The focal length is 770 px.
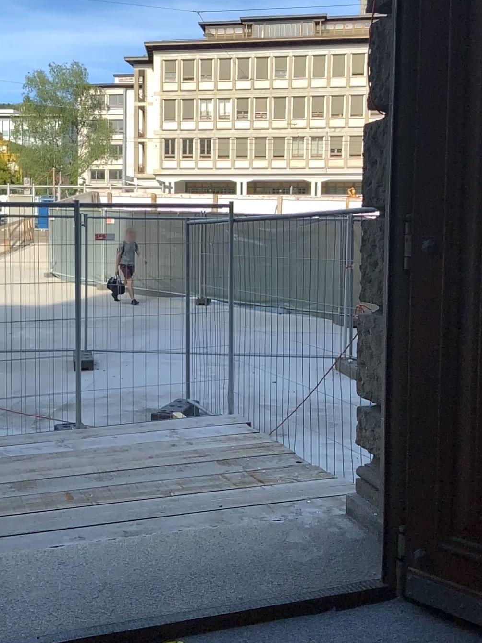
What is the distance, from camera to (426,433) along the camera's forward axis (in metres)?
3.23

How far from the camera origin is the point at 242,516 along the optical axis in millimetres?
4176

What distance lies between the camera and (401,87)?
10.4 ft

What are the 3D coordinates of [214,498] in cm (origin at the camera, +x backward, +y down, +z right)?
(-444, 100, -16)

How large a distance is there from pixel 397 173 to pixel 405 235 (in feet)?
0.89

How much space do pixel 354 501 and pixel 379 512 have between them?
0.65 m

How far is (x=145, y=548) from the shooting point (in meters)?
3.72

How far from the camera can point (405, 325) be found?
331 cm

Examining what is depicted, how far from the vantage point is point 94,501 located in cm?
432

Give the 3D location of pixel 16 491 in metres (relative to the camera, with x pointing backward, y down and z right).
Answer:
(-4.42, 0.97, -1.29)

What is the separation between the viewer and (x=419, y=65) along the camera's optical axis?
10.2 ft

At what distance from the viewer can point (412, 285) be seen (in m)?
3.24

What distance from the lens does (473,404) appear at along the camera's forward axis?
3.06 meters

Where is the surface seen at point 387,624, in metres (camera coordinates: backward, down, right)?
(-3.18, 1.19, 0.57)
